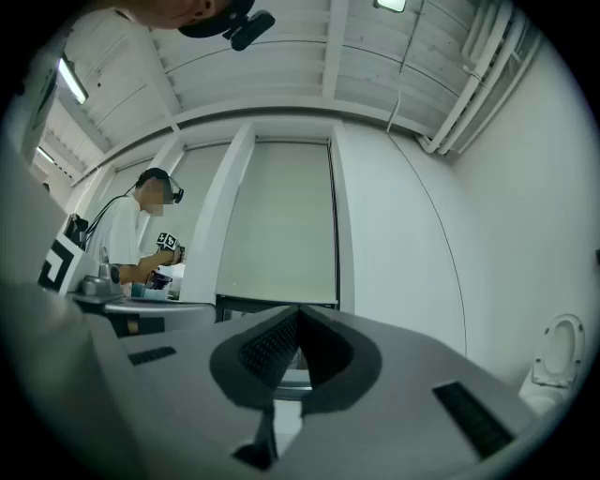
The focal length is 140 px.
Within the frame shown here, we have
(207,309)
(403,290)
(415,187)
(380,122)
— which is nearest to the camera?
(207,309)

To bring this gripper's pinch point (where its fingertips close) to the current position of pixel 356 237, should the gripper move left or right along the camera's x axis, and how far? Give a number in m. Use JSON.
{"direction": "right", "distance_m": 0.286}

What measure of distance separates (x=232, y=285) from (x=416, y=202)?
1288mm

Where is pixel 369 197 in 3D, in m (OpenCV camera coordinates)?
(0.411, -0.245, 0.780)

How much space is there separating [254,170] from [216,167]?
40.7 cm

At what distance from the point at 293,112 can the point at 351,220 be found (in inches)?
48.99

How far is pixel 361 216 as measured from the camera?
0.73m

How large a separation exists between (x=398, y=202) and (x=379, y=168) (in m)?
0.31

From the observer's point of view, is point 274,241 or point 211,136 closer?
point 274,241

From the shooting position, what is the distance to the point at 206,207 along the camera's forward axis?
719 mm

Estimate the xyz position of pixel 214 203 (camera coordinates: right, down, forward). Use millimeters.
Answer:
(-496, -197, 729)

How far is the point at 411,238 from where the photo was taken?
69.2 centimetres

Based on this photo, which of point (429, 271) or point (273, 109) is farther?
point (273, 109)

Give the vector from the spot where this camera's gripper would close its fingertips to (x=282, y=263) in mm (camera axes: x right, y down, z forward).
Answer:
(-99, 97, 712)

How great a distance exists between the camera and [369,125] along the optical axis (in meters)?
1.14

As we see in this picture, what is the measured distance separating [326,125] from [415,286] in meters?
1.43

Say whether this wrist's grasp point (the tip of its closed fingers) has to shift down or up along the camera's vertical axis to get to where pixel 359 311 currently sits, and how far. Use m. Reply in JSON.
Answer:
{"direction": "down", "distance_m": 0.268}

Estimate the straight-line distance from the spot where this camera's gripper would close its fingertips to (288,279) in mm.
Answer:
709

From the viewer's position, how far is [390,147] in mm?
1009

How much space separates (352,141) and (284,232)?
3.058 feet

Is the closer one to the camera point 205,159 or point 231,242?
point 231,242

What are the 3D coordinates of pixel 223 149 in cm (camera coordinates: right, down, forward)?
(-78.5, -90.5, 120.3)

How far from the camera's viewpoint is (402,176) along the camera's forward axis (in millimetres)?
875

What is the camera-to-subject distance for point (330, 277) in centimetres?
80.2

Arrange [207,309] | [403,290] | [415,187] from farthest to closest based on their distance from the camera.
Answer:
[415,187]
[403,290]
[207,309]

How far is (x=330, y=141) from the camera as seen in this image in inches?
46.75

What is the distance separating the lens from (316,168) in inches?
43.51
